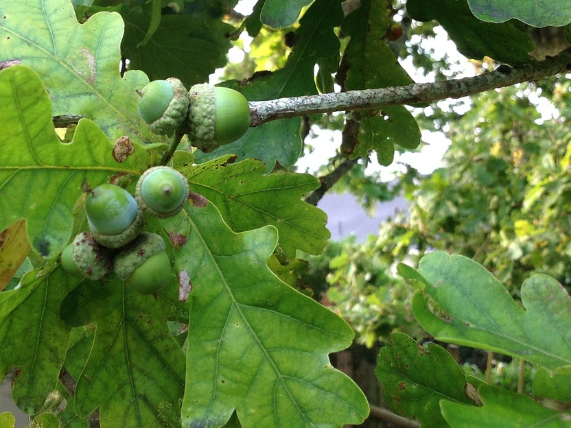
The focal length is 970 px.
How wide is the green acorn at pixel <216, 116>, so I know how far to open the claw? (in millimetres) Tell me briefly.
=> About 17 millimeters across.
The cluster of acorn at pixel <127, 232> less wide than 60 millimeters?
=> yep
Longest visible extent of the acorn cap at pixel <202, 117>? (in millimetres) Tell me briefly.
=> Maybe 18 millimeters.
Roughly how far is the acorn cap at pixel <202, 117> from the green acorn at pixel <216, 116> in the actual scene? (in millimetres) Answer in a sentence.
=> I'd say 4 millimeters.
